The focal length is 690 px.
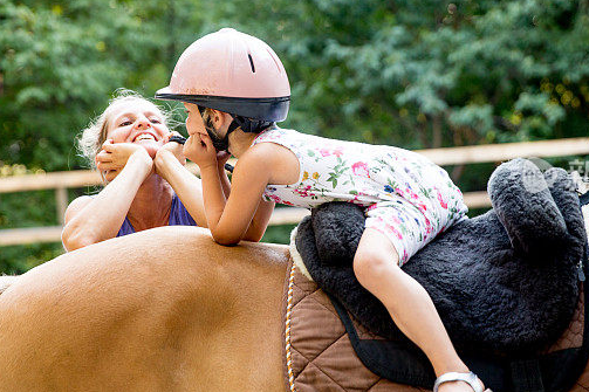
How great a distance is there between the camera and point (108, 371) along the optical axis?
1.50 m

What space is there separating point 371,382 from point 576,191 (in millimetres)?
654

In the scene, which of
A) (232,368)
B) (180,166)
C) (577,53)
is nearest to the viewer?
(232,368)

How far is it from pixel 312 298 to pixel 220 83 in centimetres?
54

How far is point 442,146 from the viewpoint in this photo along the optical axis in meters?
10.4

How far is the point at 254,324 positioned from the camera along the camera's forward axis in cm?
156

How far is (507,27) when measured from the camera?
355 inches

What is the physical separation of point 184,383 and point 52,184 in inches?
237

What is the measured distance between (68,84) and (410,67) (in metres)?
4.43

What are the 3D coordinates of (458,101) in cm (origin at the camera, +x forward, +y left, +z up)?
(1021, -245, 142)

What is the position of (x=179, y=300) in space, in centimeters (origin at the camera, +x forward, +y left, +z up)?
(154, 25, -23)

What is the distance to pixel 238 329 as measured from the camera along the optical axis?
1551 millimetres

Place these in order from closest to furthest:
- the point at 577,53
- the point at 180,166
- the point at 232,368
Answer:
the point at 232,368 → the point at 180,166 → the point at 577,53

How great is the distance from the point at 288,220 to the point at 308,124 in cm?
309

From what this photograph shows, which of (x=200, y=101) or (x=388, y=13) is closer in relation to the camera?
(x=200, y=101)

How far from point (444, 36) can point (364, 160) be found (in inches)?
317

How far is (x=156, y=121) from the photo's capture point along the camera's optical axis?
230cm

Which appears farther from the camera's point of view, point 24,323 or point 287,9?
point 287,9

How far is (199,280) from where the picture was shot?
1568 millimetres

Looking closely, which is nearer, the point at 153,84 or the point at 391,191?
the point at 391,191

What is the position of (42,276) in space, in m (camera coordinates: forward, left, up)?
(1.63, 0.58, -0.19)

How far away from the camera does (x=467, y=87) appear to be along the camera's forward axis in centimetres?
1000

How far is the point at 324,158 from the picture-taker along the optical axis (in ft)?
5.43
